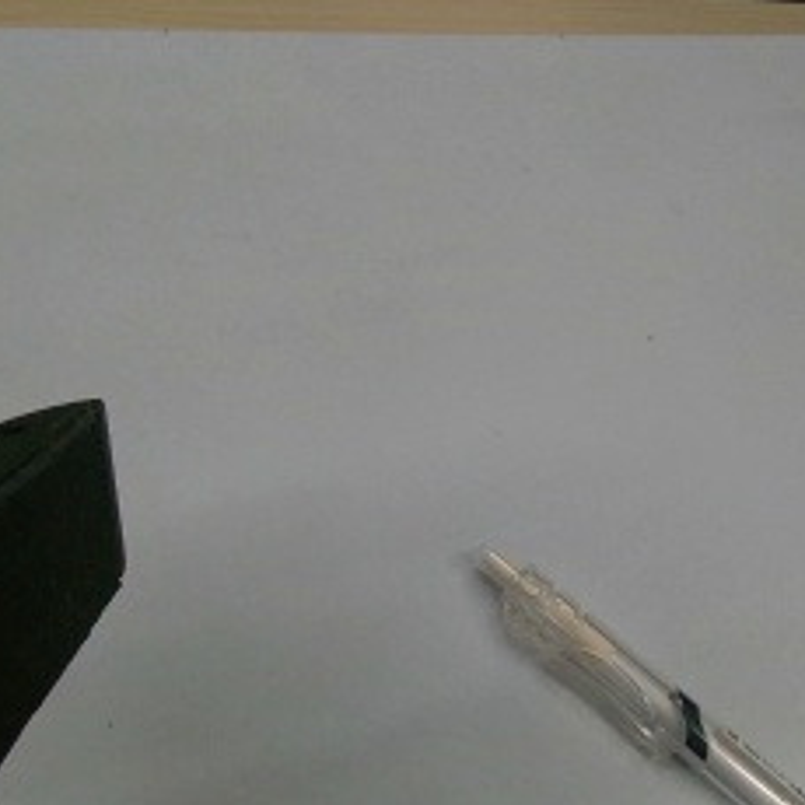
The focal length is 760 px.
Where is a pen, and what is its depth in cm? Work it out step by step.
Position in the image: (558, 635)
Edges: (632, 736), (672, 687)
Size in pixels = √((672 − 632)² + (736 − 687)²) = 63 px
Physical size ≈ 1.4 cm
Depth = focal length × physical size ÷ size in pixels = 760 × 1.4 ÷ 63 = 16.9 cm
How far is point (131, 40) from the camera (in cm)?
30.6
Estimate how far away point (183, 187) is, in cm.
25.6
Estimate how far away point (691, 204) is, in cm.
31.9
